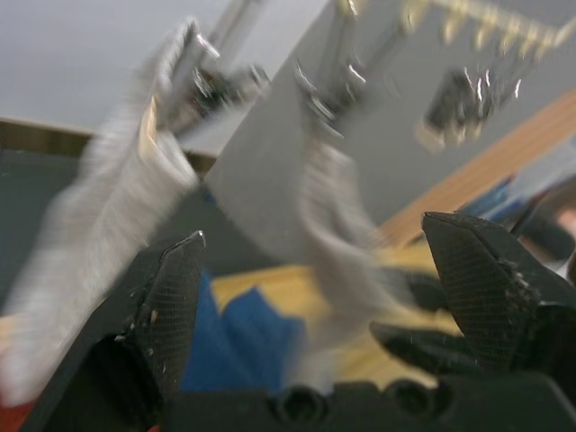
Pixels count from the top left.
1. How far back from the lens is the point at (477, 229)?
~83mm.
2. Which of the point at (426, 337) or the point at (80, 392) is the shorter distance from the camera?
The point at (80, 392).
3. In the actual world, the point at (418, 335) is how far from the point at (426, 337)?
~4mm.
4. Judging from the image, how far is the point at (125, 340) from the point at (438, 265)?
~81mm.
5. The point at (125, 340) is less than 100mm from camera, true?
Yes.
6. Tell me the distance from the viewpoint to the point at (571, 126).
~419mm.
